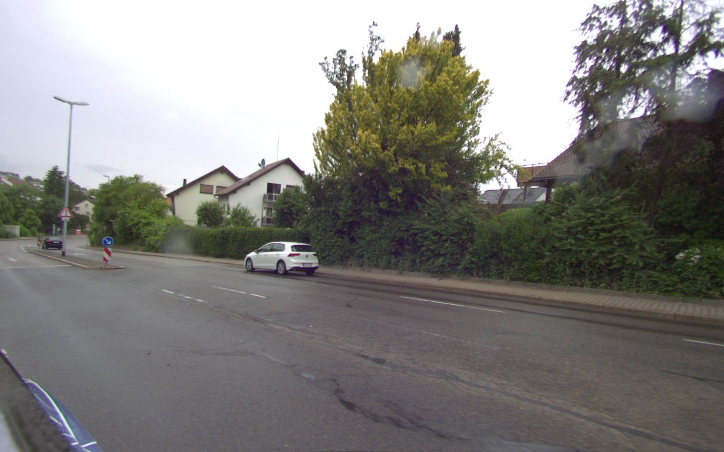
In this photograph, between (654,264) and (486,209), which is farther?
(486,209)

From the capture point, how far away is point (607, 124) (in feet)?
39.1

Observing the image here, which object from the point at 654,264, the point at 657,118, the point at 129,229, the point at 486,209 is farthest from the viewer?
the point at 129,229

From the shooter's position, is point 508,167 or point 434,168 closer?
point 434,168

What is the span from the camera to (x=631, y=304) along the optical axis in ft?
31.6

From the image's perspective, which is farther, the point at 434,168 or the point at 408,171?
the point at 408,171

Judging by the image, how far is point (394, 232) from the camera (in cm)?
1766

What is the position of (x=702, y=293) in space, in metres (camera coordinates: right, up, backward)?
(9.26, -1.80, -10.05)

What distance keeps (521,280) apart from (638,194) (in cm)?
485

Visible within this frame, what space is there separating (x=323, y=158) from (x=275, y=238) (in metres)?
6.57

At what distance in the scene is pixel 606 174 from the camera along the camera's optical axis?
13251 mm

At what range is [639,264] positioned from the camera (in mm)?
11172

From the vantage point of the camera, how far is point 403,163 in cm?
1885

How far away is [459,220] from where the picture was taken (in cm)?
1522

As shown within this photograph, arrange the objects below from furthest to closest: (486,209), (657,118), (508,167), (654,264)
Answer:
(508,167) → (486,209) → (654,264) → (657,118)

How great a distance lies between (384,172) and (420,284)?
18.3ft

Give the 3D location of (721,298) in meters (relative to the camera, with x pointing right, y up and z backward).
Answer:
(9.41, -1.87, -9.71)

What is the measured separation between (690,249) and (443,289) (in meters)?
6.83

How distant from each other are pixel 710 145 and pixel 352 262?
45.9 feet

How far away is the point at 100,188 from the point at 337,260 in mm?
49466

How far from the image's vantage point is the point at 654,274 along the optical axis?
430 inches

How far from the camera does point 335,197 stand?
20.5 metres

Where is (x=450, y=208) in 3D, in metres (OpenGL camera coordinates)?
(3.96, 0.68, -15.79)
